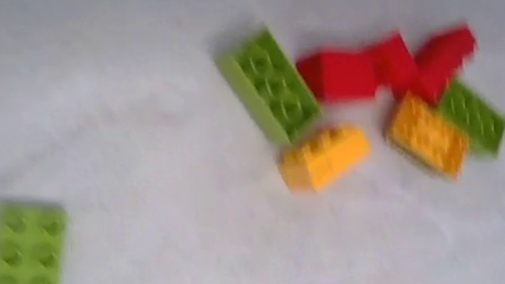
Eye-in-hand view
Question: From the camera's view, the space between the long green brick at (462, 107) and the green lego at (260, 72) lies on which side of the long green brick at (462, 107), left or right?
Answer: Left.

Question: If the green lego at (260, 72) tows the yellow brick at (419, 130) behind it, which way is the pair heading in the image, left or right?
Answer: Left.

